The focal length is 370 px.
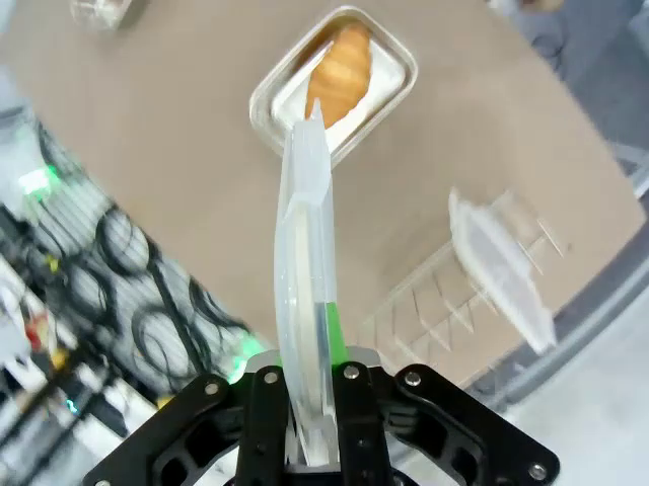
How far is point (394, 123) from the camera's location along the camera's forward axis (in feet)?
1.479

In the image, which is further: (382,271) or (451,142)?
(382,271)

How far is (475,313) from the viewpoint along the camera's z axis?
1.711ft

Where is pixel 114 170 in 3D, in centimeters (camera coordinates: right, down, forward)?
(-35.8, -13.6, 54.9)

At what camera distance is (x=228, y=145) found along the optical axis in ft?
1.642

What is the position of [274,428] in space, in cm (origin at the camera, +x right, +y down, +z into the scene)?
(-1.3, 4.6, 8.6)

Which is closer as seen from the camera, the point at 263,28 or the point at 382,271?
the point at 263,28

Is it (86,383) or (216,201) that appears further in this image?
(86,383)

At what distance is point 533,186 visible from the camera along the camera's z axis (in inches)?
17.45

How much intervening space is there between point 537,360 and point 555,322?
0.221 metres

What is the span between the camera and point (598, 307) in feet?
4.512

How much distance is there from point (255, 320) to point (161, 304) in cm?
33.6

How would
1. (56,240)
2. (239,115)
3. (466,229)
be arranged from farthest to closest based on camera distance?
1. (56,240)
2. (239,115)
3. (466,229)

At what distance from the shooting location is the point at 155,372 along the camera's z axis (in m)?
0.888

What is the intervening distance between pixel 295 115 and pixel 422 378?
0.432 metres

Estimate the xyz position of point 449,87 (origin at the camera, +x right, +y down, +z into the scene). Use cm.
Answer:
(15.9, -20.7, 42.1)

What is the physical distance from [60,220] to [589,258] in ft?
3.678

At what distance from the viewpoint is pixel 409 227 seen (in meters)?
0.498

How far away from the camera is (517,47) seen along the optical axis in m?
0.381

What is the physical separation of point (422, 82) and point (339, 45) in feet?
0.380

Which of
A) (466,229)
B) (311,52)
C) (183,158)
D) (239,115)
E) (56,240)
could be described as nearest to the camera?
(466,229)

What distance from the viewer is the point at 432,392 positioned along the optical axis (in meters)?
0.096

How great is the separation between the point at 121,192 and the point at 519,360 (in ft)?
5.688
